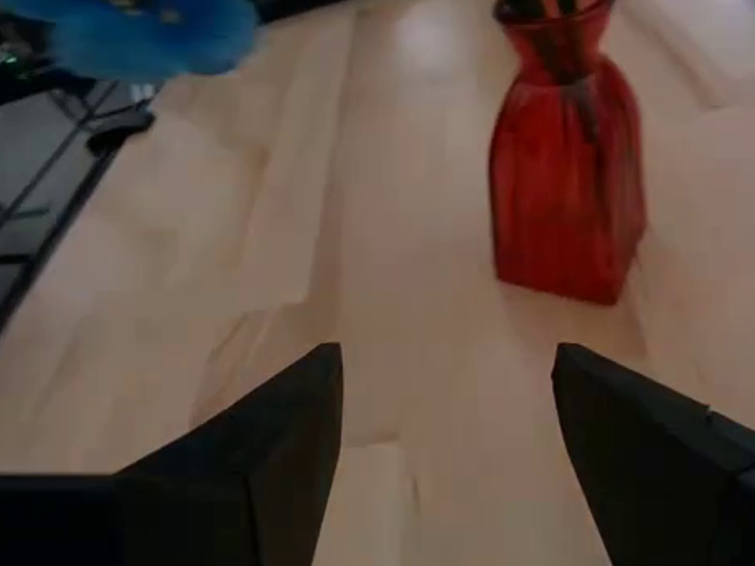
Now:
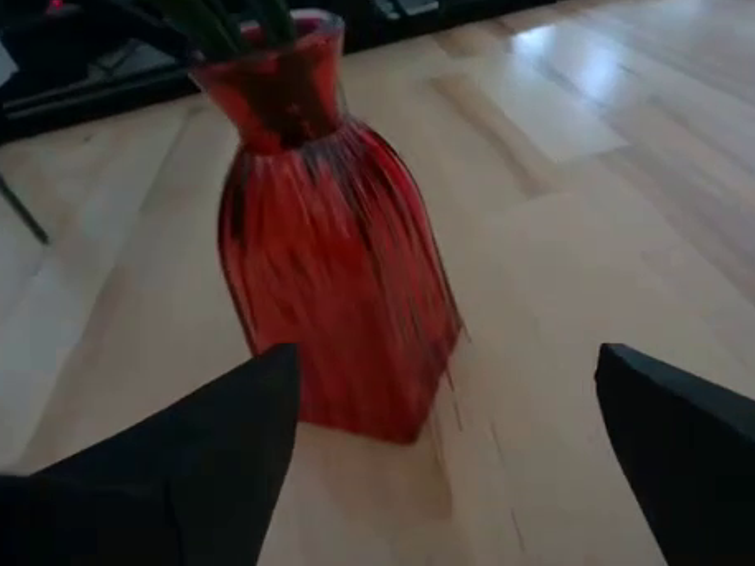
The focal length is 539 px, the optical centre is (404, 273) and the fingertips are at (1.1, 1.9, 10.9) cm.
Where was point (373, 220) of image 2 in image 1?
[608, 141]
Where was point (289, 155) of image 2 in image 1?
[557, 89]
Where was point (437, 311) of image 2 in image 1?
[636, 208]
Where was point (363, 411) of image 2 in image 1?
[576, 283]
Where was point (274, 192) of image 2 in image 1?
[541, 116]
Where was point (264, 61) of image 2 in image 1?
[555, 24]
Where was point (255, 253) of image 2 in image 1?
[516, 161]
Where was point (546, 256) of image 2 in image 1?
[721, 166]
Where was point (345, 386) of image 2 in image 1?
[567, 262]
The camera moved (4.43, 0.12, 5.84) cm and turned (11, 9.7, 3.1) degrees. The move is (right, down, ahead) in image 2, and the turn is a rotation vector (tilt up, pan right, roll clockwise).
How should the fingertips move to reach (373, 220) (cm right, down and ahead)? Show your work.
Same point in image 1: (608, 141)
Lens distortion: small
Without the rotation = (608, 141) rotated by (-11, -9.7, -3.1) degrees = (501, 243)
Parallax in x = 501 − 373 = 128 px
Pixels from centre = 501 − 404 = 97 px
Depth = (focal length × move right − pixels from centre × move ahead) ÷ parallax = (539 × 4.43 − 97 × 5.84) ÷ 128 = (2387.77 − 566.48) ÷ 128 = 1821.29 ÷ 128 = 14.2 cm
Right of the camera = (x − centre x) × depth ÷ focal length = (373 − 404) × 14.2 ÷ 539 = -0.8 cm
Down from the camera = (y − centre y) × depth ÷ focal length = (220 − 273) × 14.2 ÷ 539 = -1.4 cm
From the fingertips = (right, down, depth) − fingertips = (-0.8, -1.4, 14.2) − (1.1, 1.9, 10.9) = (-1.9, -3.3, 3.3) cm
If I closed now, would that point be between the fingertips? no
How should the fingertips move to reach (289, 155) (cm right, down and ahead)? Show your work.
Same point in image 1: (557, 89)
Lens distortion: small
Without the rotation = (557, 89) rotated by (-11, -9.7, -3.1) degrees = (451, 198)
Parallax in x = 451 − 289 = 162 px
Pixels from centre = 451 − 404 = 47 px
Depth = (focal length × move right − pixels from centre × move ahead) ÷ parallax = (539 × 4.43 − 47 × 5.84) ÷ 162 = (2387.77 − 274.48) ÷ 162 = 2113.29 ÷ 162 = 13.0 cm
Right of the camera = (x − centre x) × depth ÷ focal length = (289 − 404) × 13.0 ÷ 539 = -2.8 cm
Down from the camera = (y − centre y) × depth ÷ focal length = (155 − 273) × 13.0 ÷ 539 = -2.8 cm
From the fingertips = (right, down, depth) − fingertips = (-2.8, -2.8, 13.0) − (1.1, 1.9, 10.9) = (-3.9, -4.7, 2.1) cm
If I closed now, would that point be between the fingertips? no
